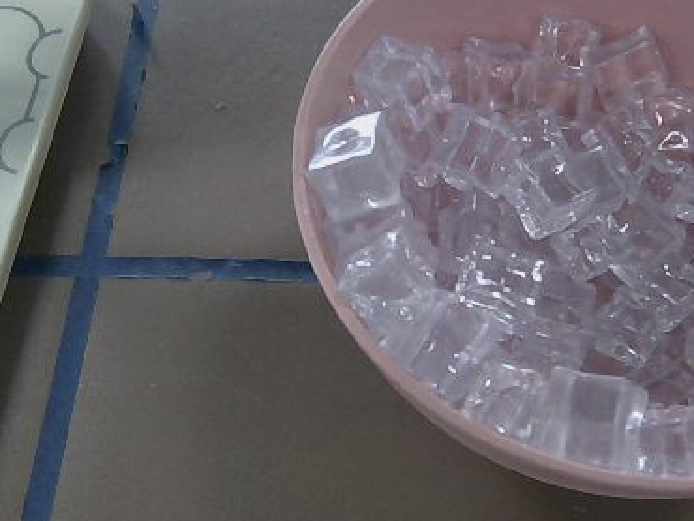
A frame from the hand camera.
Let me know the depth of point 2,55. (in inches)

16.2 inches

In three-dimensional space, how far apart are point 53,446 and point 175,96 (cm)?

16.1 centimetres

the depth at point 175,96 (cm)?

39.7 centimetres

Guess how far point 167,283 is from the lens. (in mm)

351 millimetres

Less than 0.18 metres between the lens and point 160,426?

no

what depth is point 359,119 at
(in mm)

273 millimetres

